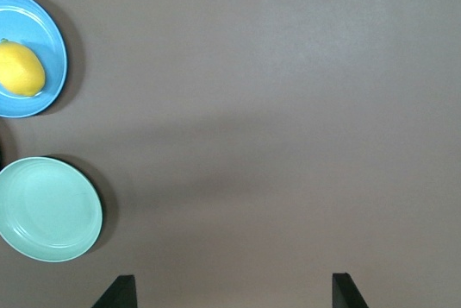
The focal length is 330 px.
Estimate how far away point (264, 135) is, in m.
0.567
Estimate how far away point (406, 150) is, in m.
0.570
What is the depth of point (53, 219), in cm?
60.1
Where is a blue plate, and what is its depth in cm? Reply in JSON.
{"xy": [10, 16], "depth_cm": 52.3}
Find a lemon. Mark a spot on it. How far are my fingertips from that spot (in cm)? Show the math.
Where the fingertips would meet: pixel (235, 278), depth ≈ 16.4 cm
Lemon: pixel (16, 66), depth ≈ 48.8 cm
Ahead = object depth − fingertip depth = 48.8 − 16.4 = 32.4 cm
Right of the fingertips ≈ -34.4 cm
Down from the fingertips ≈ -19.3 cm
Distance = √(ahead² + right² + down²) = √(32.4² + (-34.4)² + (-19.3)²) = 51.0 cm
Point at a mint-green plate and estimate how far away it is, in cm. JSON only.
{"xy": [45, 207], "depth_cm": 59.6}
